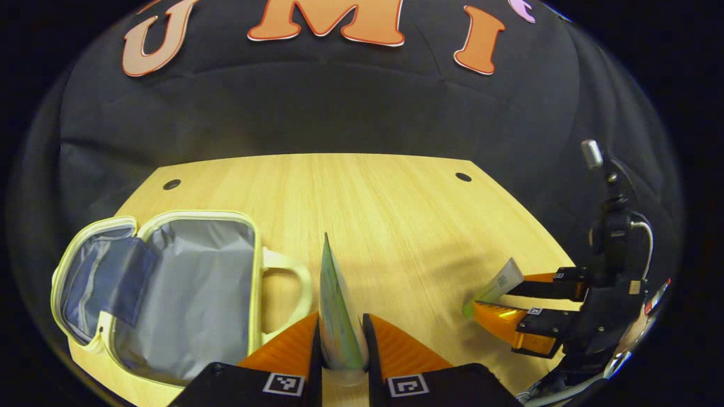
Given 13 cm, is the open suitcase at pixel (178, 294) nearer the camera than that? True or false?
false
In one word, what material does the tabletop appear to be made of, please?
Wood
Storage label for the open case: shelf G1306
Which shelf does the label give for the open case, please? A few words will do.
Shelf G1306
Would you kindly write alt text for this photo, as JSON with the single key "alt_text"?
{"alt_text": "Wrist camera view of a gripper with orange fingers over a table, with an open yellow-edged case on the left and a second gripper on the right."}
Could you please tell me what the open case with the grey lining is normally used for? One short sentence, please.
It is normally used for storing and carrying things.
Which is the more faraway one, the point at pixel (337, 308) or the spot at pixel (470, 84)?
the spot at pixel (470, 84)
